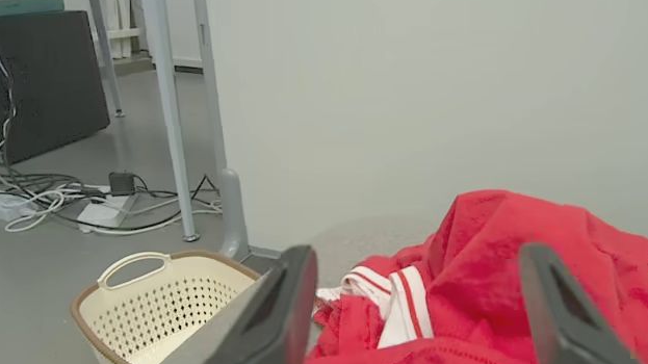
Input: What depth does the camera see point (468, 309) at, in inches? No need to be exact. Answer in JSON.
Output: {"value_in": 10}
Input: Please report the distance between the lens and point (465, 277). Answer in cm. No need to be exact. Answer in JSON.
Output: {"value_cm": 24}
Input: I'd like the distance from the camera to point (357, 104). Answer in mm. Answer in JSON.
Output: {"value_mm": 876}
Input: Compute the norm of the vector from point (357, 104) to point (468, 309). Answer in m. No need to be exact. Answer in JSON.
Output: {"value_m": 0.66}
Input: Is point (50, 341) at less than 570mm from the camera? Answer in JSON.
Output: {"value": false}
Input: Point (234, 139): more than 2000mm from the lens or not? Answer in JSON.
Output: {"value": false}
